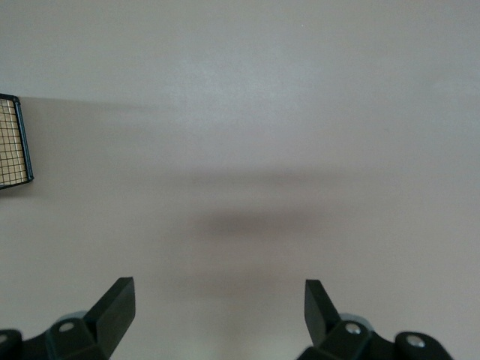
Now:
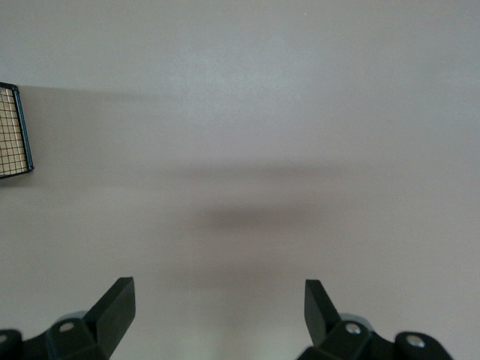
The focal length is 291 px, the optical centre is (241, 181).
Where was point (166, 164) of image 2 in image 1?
[166, 173]
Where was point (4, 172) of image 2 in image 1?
[4, 182]
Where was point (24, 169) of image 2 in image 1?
[24, 179]
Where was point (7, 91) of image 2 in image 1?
[8, 102]
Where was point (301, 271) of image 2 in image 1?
[300, 279]
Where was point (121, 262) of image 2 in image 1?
[121, 271]
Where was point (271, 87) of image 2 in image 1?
[269, 97]
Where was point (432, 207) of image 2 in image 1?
[430, 214]
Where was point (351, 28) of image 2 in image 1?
[347, 39]
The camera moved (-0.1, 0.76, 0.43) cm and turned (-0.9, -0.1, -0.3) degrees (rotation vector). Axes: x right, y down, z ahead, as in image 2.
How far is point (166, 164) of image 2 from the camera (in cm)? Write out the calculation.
Same point in image 1: (166, 173)
Lens distortion: small
With the camera's turn undone = (166, 173) rotated by (0.9, 0.1, 0.3) degrees = (167, 168)
Parallax in y = 168 - 164 = 4 px, too small to triangulate
Estimated depth ≈ 54.8 cm
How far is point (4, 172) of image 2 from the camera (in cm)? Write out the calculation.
Same point in image 1: (4, 182)
Lens distortion: small
With the camera's turn undone = (4, 182) rotated by (0.9, 0.1, 0.3) degrees = (5, 176)
Parallax in y = 176 - 172 = 4 px, too small to triangulate
Estimated depth ≈ 48.6 cm
